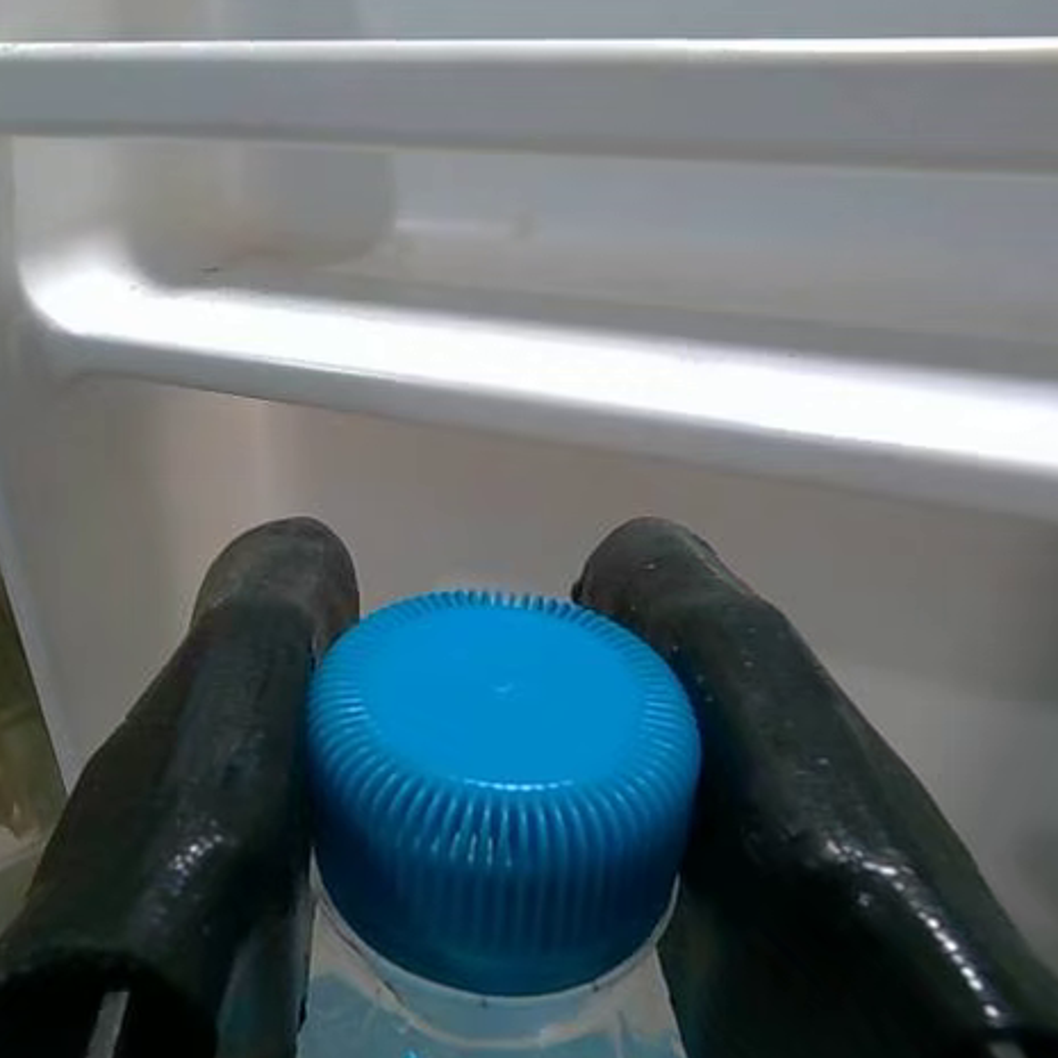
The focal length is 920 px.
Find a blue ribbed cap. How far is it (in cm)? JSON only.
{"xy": [503, 745], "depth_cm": 6.3}
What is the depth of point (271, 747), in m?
0.062
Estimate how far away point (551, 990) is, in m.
0.064
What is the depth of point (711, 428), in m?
0.136
